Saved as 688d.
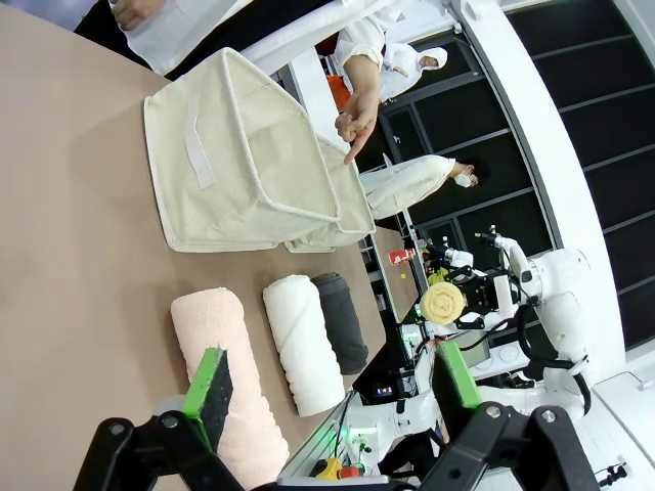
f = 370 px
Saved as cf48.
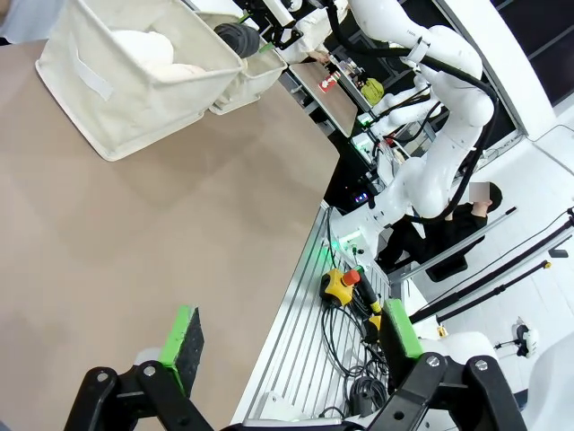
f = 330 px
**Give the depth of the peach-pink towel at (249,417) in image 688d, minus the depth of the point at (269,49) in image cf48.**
-463 mm.

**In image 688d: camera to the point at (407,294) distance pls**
2451 mm.

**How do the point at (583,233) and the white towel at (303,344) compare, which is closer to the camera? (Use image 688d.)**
The white towel at (303,344).

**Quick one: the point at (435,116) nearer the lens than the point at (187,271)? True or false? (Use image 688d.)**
False.

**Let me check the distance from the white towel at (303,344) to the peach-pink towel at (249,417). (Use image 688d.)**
197 mm.

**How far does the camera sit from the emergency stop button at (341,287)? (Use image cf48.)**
839 mm.

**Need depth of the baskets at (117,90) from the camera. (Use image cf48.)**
324 mm.

